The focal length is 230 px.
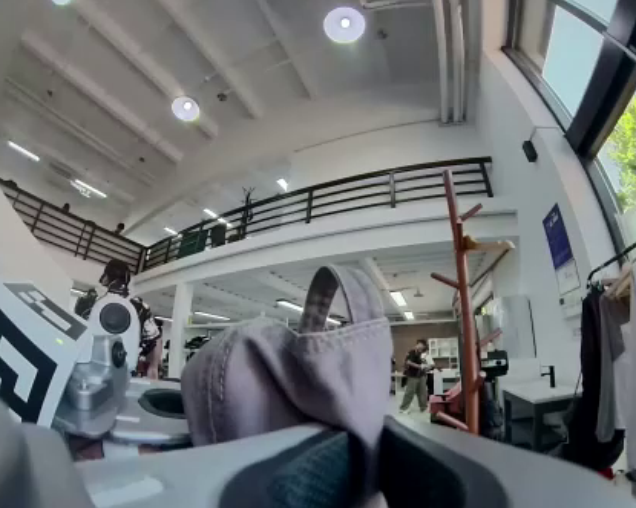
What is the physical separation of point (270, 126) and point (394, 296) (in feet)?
14.04

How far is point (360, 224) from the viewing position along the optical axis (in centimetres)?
270.7

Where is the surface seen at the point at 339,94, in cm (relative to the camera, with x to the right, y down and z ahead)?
(28.5, -314.1, 426.7)

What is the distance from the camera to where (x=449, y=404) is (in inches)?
100.19

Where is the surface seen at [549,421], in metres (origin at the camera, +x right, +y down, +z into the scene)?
(1.602, 1.135, 0.827)

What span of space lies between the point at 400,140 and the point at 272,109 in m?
3.06

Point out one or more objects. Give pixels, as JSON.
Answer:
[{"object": "cap", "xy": [284, 369]}]

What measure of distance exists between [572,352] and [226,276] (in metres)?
4.23

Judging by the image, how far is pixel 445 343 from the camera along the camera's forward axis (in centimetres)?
422.3

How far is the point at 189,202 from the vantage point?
6.07 m

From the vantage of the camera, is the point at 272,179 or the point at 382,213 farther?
the point at 272,179

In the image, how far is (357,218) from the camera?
276.5 centimetres

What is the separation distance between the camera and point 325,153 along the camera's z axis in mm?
4082

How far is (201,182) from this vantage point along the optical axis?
533.9 cm

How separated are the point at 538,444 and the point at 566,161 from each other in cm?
202.4

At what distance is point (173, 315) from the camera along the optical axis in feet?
12.86

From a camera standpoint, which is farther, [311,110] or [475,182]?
[311,110]
